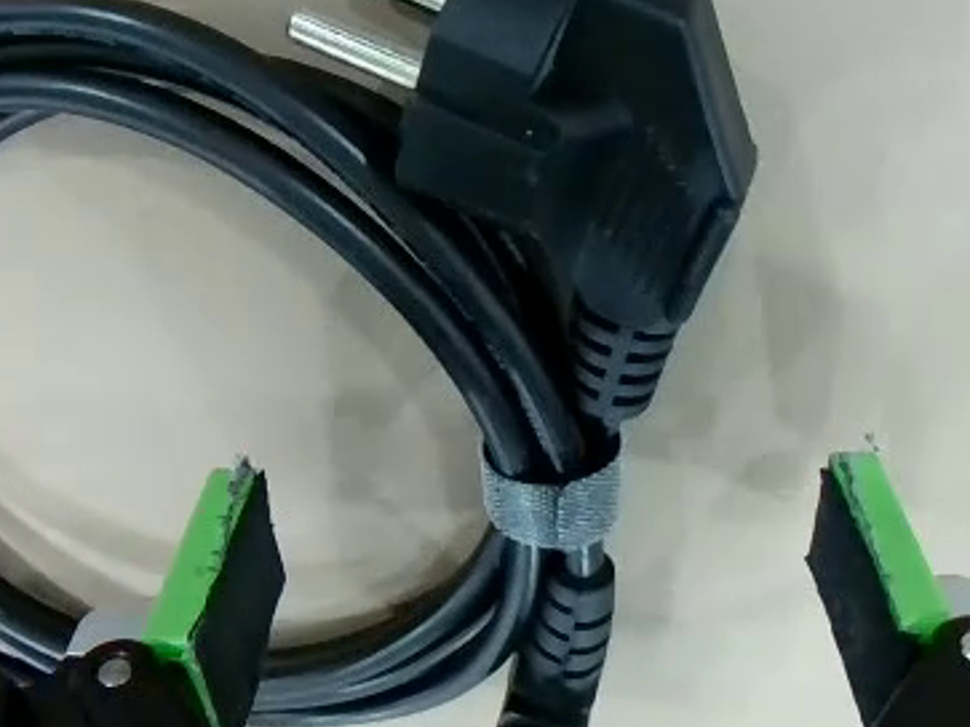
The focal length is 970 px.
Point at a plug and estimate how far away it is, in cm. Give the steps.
Location: (575, 113)
Opposite edges: (468, 213), (713, 14)
Apparent size = sqrt((713 - 468)**2 + (213 - 14)**2) = 316 px
Physical size ~ 3.4 cm
Distance from the camera = focal length * physical size / apparent size = 970 * 3.4 / 316 = 10.4 cm
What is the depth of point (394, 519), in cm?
16.4
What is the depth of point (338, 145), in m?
0.116
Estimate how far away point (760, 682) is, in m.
0.183
